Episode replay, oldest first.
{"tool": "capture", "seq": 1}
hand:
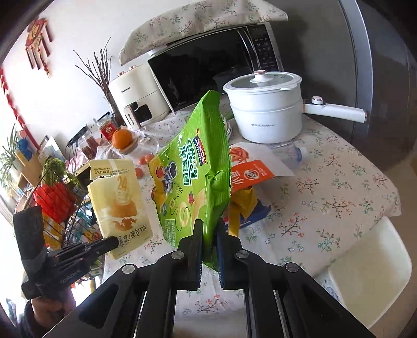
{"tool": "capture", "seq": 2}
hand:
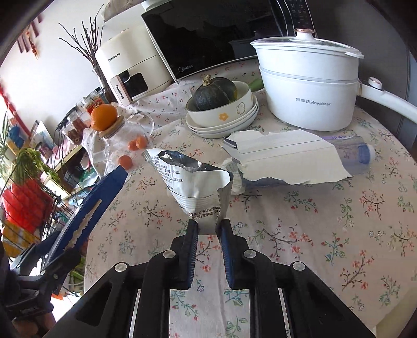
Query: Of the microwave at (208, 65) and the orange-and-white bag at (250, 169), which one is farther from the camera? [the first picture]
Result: That would be the microwave.
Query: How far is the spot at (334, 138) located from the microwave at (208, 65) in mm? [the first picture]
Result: That's roughly 479 millimeters.
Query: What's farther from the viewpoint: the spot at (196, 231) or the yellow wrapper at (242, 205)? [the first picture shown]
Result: Looks like the yellow wrapper at (242, 205).
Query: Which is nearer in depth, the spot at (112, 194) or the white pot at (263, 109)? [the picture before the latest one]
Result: The spot at (112, 194) is nearer.
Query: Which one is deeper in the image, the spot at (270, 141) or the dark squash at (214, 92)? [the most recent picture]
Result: It's the dark squash at (214, 92).
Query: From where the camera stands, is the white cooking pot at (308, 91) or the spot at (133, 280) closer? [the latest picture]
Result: I'd say the spot at (133, 280).
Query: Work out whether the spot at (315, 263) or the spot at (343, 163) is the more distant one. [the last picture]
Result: The spot at (343, 163) is the more distant one.
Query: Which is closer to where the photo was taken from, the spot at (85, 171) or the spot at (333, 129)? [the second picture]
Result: Looks like the spot at (333, 129).
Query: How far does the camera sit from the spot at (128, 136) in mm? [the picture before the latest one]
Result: Maybe 496 millimeters.
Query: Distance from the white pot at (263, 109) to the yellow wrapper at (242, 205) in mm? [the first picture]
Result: roughly 252 millimeters
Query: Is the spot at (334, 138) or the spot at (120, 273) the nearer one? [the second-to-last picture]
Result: The spot at (120, 273) is in front.
